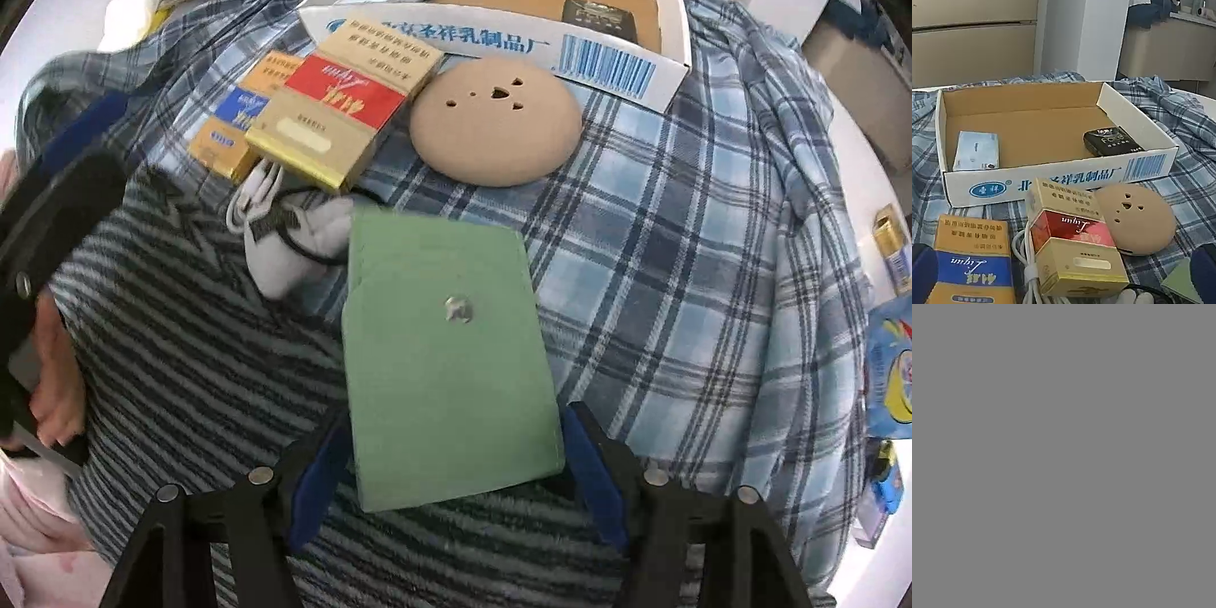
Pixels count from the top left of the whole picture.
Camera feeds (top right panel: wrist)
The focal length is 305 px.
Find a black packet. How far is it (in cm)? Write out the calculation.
Pixel: (1111, 140)
Opposite edges: (1084, 145), (1132, 138)
Size in pixels = sqrt((1132 - 1084)^2 + (145 - 138)^2) = 49 px
Actual size: about 5.6 cm
Distance = focal length * actual size / size in pixels = 305 * 5.6 / 49 = 34.9 cm
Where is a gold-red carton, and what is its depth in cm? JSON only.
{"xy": [1073, 244], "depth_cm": 18.9}
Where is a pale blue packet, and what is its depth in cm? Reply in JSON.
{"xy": [977, 150], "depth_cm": 28.5}
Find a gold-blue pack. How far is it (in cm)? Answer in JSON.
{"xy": [971, 281], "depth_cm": 17.4}
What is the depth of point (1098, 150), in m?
0.334
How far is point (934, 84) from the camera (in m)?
1.111
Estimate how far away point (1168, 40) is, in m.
1.519
